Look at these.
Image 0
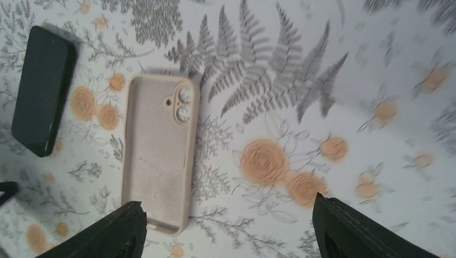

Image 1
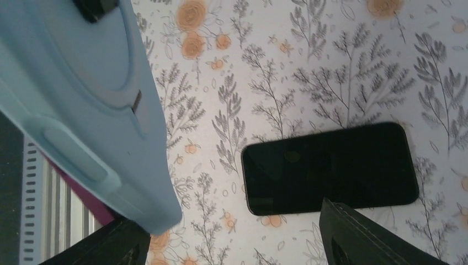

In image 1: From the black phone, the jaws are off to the left as seen in the photo.
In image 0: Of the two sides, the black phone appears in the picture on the left.
